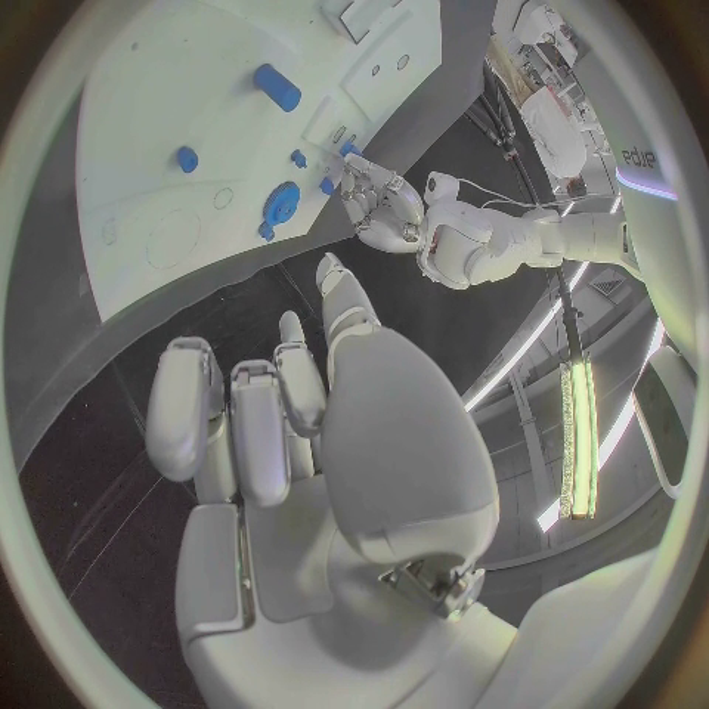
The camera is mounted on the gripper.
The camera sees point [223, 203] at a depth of 16.9 centimetres.
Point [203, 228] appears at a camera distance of 16.9 centimetres.
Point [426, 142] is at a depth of 45.1 centimetres.
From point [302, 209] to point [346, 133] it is 13.8 centimetres.
